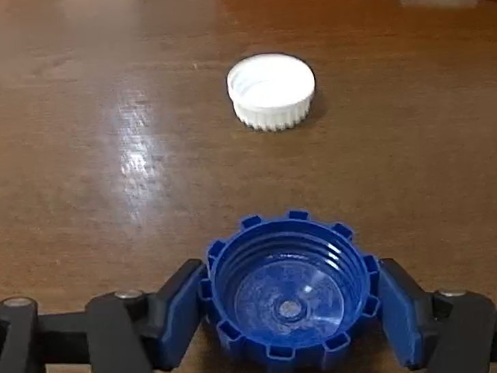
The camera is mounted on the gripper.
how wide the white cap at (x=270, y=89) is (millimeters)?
~39 millimetres.
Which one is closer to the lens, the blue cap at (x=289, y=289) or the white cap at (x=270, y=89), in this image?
The blue cap.
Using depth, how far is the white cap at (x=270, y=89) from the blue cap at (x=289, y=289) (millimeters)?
~112 millimetres.
